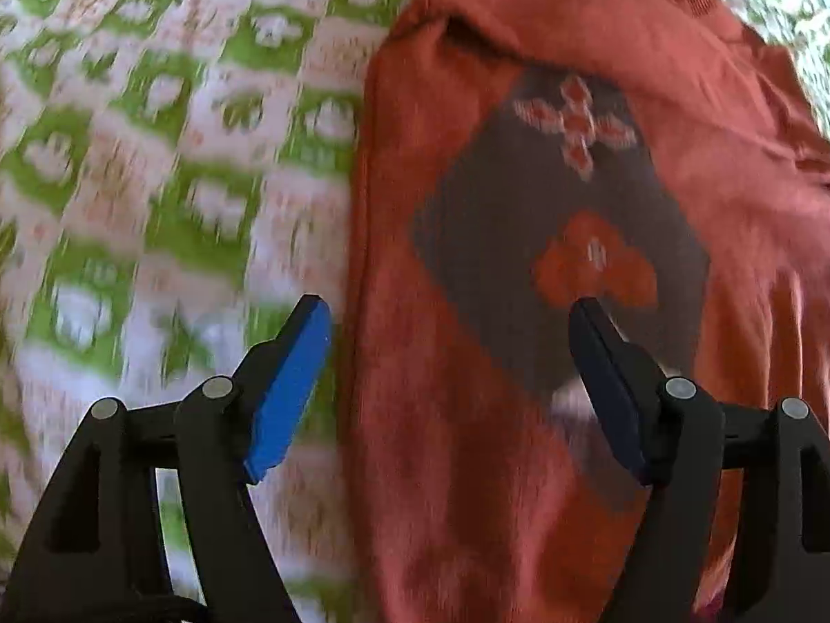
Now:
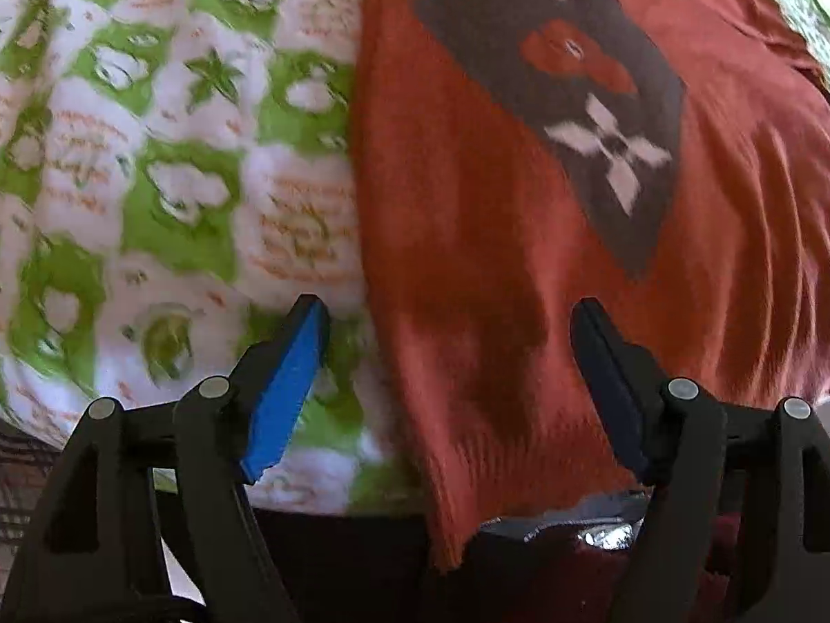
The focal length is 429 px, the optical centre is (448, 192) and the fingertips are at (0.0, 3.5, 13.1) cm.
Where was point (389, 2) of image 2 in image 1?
[383, 231]
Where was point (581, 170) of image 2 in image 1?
[581, 437]
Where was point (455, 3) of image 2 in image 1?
[463, 219]
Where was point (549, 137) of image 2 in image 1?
[554, 409]
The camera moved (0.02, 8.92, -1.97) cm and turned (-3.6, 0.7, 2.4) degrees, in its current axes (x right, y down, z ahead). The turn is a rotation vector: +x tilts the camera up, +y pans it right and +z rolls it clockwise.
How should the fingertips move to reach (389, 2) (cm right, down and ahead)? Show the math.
Match in image 1: (383, 231)
Lens distortion: too large to triangulate
Depth by eye: about 17.8 cm
Right of the camera: about -2.7 cm
Down from the camera: about -8.6 cm
From the fingertips = (right, down, depth) - fingertips = (-2.7, -8.6, 17.8) - (0.0, 3.5, 13.1) = (-2.7, -12.1, 4.7) cm
Would the fingertips close on that exact spot? no
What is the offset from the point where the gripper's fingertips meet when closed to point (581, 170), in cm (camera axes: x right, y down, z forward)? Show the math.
Match in image 1: (581, 437)
Lens distortion: too large to triangulate
Depth by eye: about 16.8 cm
Right of the camera: about 5.4 cm
Down from the camera: about -0.9 cm
From the fingertips = (right, down, depth) - fingertips = (5.4, -0.9, 16.8) - (0.0, 3.5, 13.1) = (5.4, -4.4, 3.7) cm
Would the fingertips close on that exact spot? no
